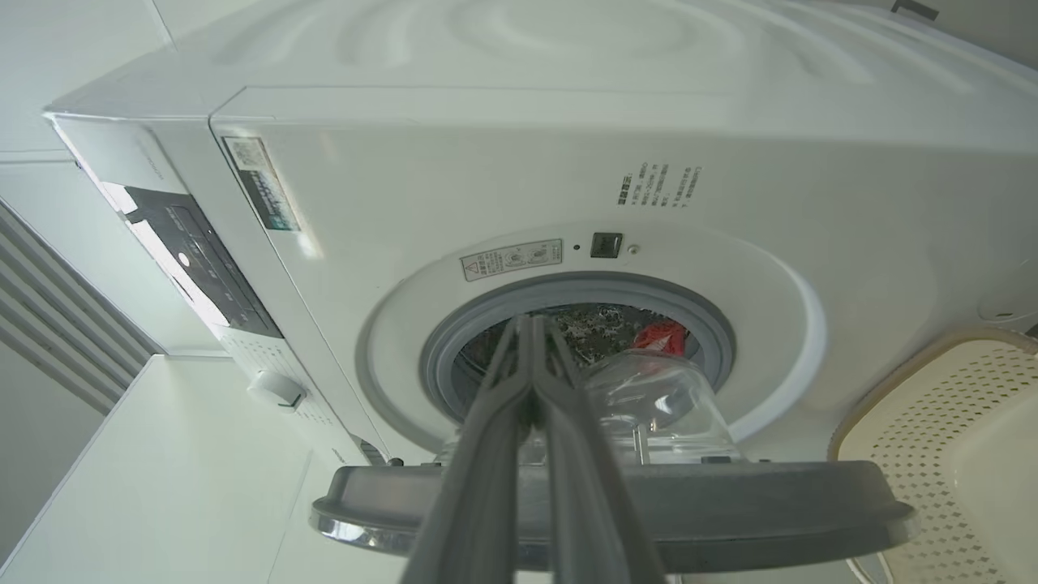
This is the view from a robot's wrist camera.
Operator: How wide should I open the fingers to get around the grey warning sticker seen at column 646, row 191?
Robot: Approx. 27 mm.
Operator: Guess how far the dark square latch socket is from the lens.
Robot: Approx. 291 mm.
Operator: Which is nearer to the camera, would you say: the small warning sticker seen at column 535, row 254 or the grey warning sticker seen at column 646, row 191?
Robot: The grey warning sticker.
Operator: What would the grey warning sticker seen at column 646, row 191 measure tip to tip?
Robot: Approx. 45 mm.
